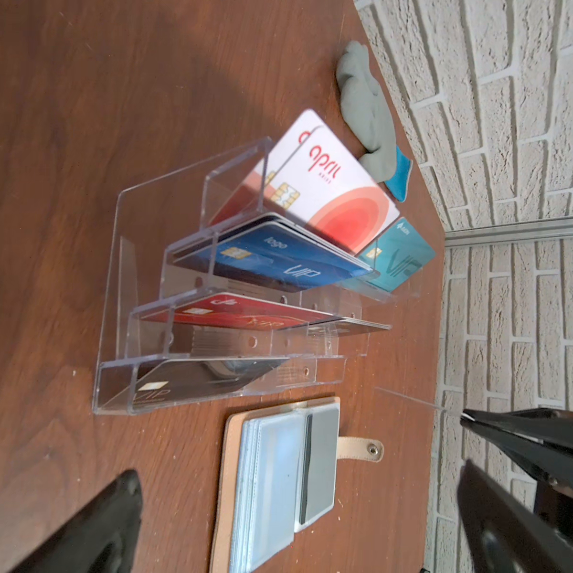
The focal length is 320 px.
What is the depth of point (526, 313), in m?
0.738
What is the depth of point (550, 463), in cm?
17.9
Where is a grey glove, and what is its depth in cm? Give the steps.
Position in the image: (363, 99)
Opposite edges: (343, 52), (390, 178)
Span in pixels = sqrt((390 - 343)^2 + (178 - 52)^2) = 134 px
Actual span ≈ 16.3 cm
Depth = focal length * actual span / span in pixels = 320 * 16.3 / 134 = 38.9 cm
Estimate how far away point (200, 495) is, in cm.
20.4
